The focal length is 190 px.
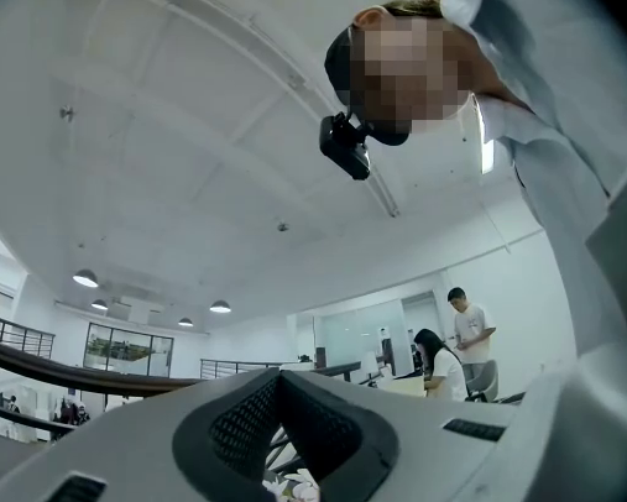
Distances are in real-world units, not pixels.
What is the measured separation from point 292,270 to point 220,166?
285.6cm

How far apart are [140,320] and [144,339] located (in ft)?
3.959

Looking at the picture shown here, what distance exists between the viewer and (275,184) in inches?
111.95

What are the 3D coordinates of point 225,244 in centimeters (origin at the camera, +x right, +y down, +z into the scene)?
(-202.8, -19.3, 403.3)

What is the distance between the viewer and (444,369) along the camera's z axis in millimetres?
1239

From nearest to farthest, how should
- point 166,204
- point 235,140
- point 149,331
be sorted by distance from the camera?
point 235,140 → point 166,204 → point 149,331

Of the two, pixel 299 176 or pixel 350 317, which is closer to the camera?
pixel 299 176

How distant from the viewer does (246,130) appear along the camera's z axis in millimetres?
2128

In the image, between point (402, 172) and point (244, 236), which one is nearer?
point (402, 172)

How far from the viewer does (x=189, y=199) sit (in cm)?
282.5

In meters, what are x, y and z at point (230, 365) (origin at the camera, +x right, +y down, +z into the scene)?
(-2.601, 3.686, 4.910)

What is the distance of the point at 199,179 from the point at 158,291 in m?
5.327

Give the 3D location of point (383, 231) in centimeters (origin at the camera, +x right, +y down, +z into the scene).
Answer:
(136.9, -38.4, 360.5)

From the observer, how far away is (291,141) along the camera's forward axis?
237.0cm

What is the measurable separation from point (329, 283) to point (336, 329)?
2377 mm

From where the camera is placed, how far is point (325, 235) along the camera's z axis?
14.094 feet

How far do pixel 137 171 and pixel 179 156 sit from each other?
2.679ft

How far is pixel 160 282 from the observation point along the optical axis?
4859 mm

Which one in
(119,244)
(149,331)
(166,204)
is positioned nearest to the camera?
(166,204)

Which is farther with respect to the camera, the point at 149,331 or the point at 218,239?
the point at 149,331

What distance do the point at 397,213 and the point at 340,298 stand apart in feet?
6.494

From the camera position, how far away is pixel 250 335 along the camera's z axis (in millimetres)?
5037

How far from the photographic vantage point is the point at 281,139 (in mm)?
2322
